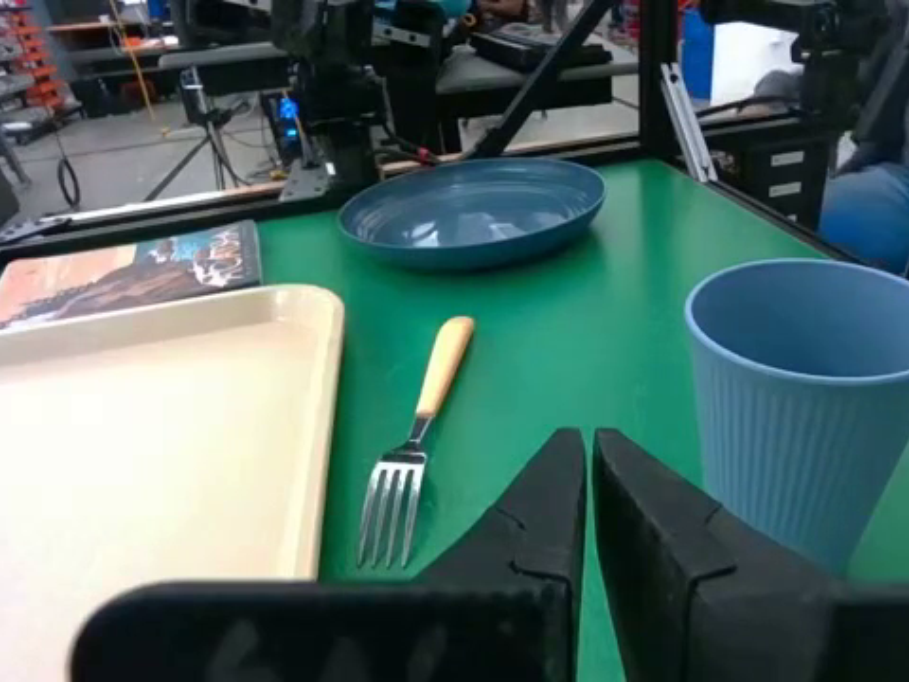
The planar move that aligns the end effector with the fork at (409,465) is 81mm to the left and 130mm down.
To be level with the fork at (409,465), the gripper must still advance 214mm.
